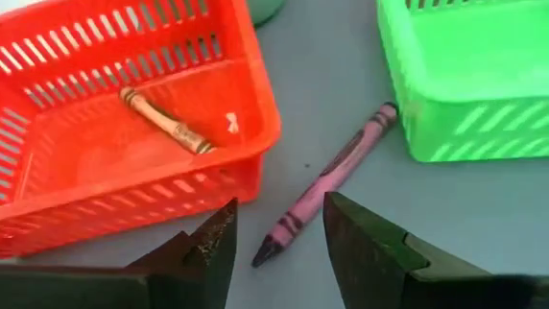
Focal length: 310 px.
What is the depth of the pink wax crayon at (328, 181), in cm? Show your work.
Actual span ≈ 8.9 cm
Edge pixels: (254, 266), (395, 107)
Apparent span = sqrt((395 - 254)^2 + (266 - 107)^2) = 213 px
Depth = focal length * actual span / apparent span = 310 * 8.9 / 213 = 13.0 cm
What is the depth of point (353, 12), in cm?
17.8
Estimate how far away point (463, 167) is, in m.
0.121
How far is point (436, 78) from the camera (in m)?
0.142
